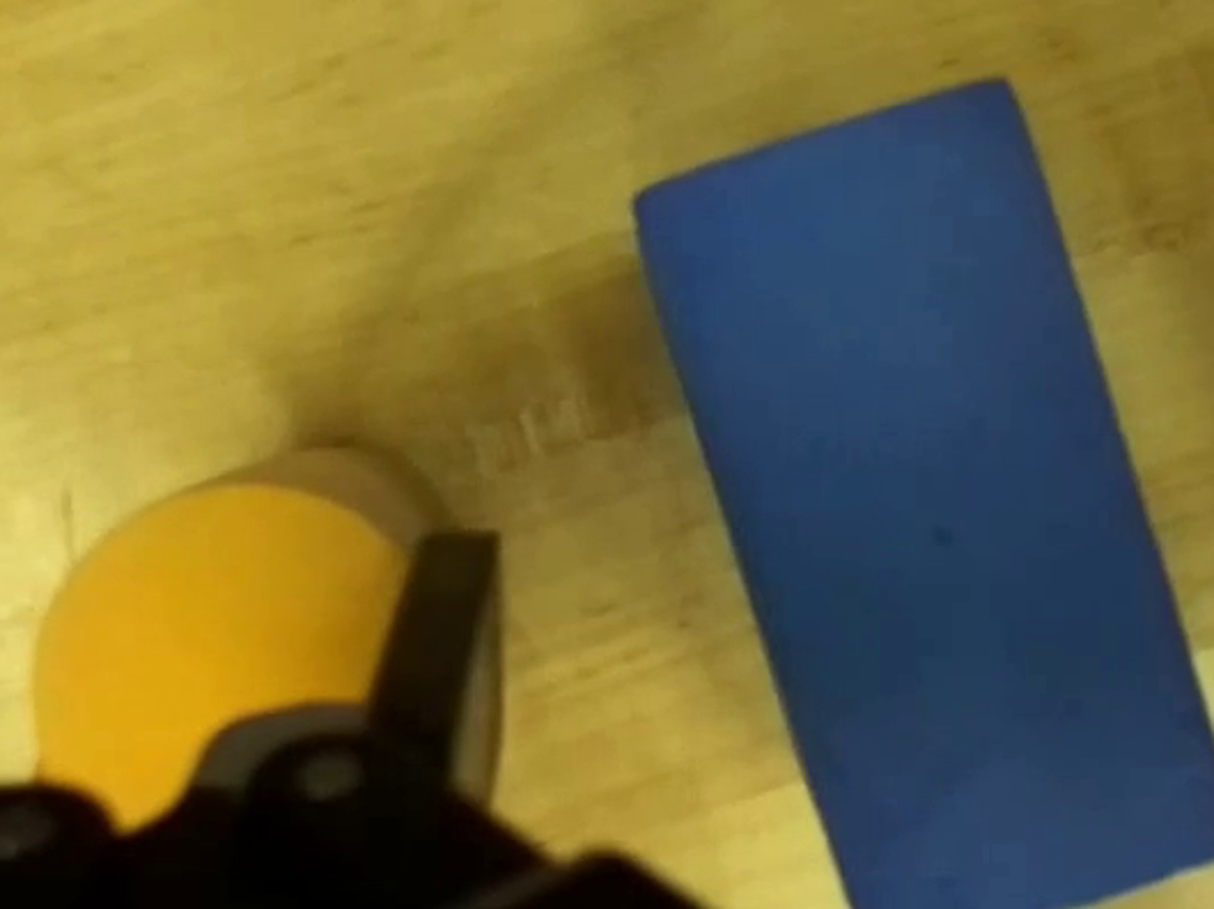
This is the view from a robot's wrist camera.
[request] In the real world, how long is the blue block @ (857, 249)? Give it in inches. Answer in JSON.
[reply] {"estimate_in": 2.9}
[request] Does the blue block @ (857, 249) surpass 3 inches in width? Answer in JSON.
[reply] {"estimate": false}
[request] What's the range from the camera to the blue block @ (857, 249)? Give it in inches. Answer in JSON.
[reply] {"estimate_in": 6.0}
